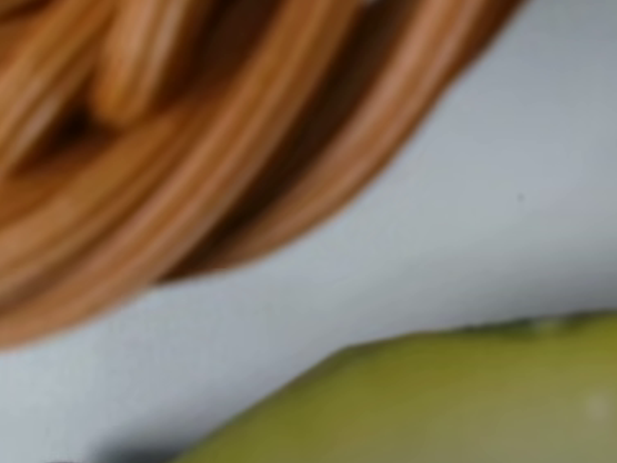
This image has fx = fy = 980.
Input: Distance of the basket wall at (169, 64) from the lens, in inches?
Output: 1.6 in
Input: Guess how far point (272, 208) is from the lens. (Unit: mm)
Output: 45 mm
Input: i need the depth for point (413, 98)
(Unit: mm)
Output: 43 mm
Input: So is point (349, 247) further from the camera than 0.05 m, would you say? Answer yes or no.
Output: yes
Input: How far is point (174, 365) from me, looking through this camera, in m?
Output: 0.120 m
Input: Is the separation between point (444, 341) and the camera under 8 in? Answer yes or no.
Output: yes
